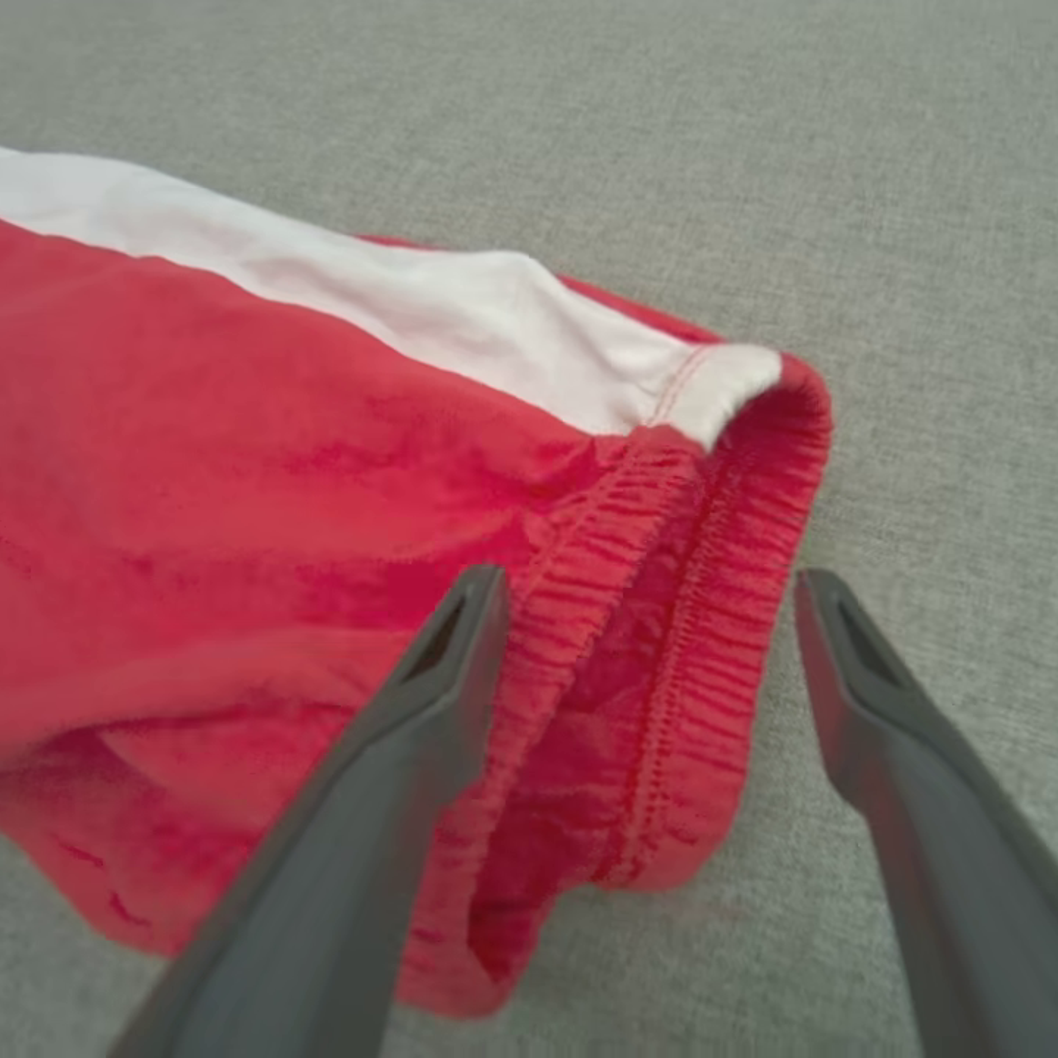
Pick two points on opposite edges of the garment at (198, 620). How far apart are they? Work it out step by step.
Actual span ≈ 15.3 cm
Opposite edges: (124, 941), (291, 221)
Apparent span = √((291 - 124)² + (941 - 221)²) = 739 px
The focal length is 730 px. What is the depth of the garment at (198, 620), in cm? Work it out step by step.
Distance = focal length × actual span / apparent span = 730 × 15.3 / 739 = 15.1 cm
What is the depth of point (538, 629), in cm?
10.8
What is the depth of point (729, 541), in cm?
13.4
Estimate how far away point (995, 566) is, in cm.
14.4
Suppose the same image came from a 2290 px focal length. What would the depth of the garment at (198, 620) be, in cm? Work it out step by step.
Distance = focal length × actual span / apparent span = 2290 × 15.3 / 739 = 47.4 cm
